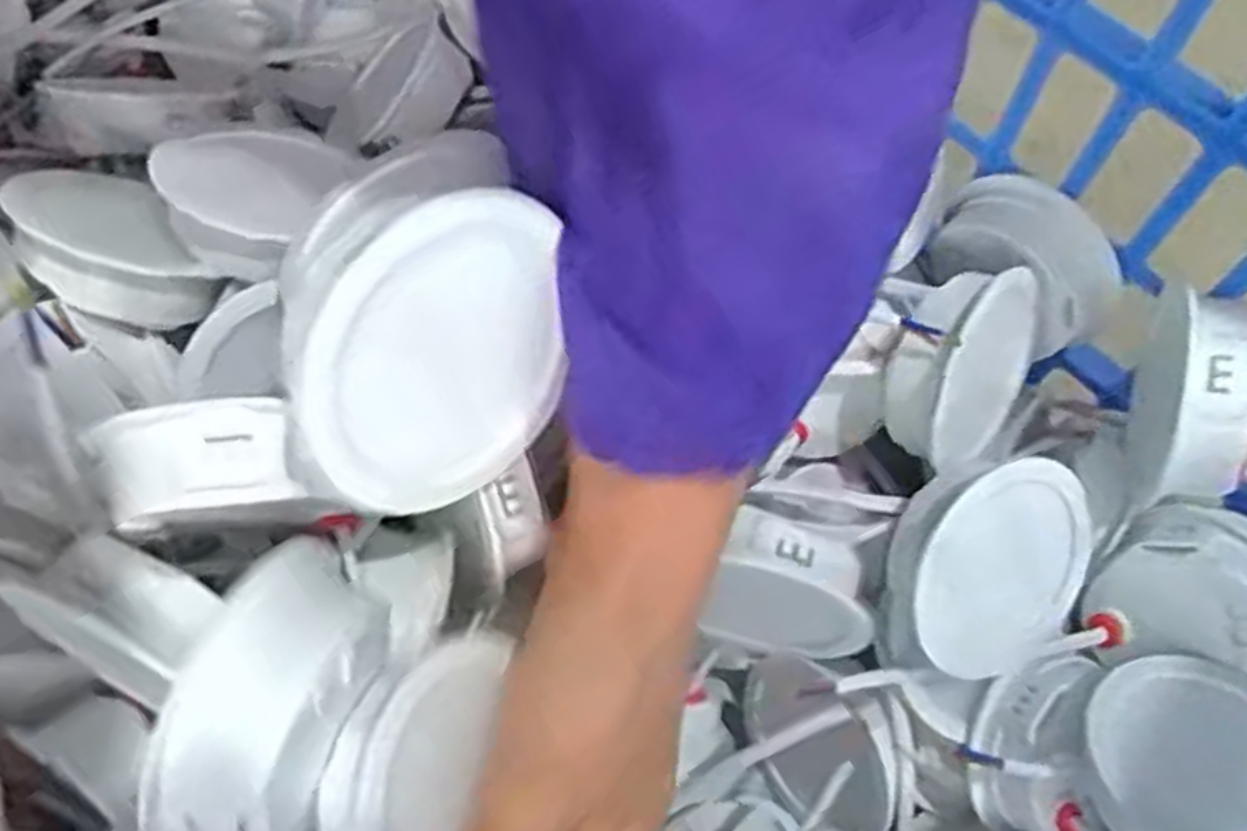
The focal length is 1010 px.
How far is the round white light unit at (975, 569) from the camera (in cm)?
32.6
